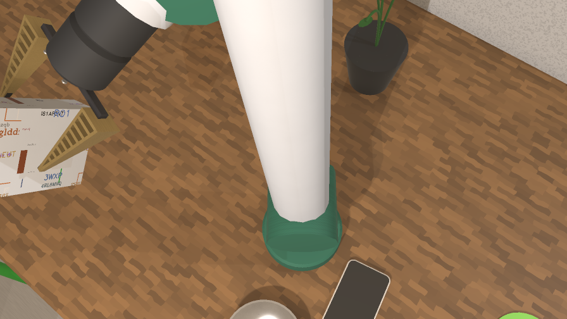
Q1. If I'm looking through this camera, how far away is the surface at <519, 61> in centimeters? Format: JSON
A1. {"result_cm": 93.0}

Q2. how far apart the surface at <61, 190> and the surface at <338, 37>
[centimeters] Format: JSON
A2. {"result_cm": 59.3}

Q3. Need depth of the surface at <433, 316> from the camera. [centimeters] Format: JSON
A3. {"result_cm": 74.5}

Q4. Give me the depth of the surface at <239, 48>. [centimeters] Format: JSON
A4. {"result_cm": 31.4}

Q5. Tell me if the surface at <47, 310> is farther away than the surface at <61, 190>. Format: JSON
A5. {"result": true}

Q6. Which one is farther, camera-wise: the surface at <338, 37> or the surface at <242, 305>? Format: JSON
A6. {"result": "surface at <338, 37>"}

